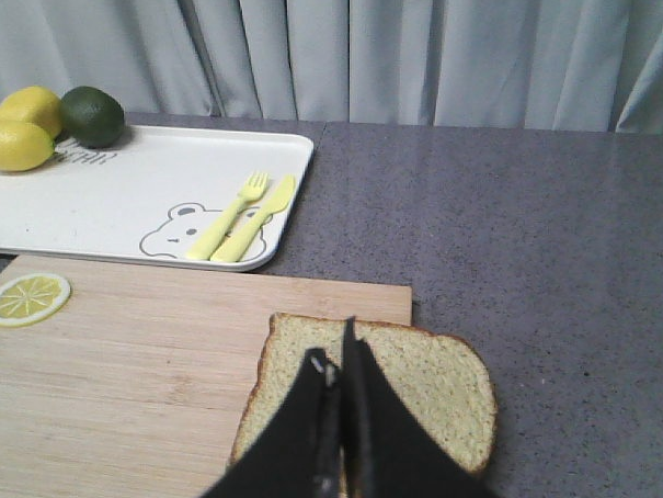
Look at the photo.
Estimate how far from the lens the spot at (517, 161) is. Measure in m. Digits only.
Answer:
0.629
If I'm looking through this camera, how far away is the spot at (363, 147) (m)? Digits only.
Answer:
0.664
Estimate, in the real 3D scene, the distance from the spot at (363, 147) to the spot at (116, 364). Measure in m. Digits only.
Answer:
0.408
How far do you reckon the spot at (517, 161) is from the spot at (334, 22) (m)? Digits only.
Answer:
0.276
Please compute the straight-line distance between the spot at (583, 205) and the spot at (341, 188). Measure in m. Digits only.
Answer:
0.247
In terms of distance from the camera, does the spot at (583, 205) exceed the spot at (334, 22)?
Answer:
no
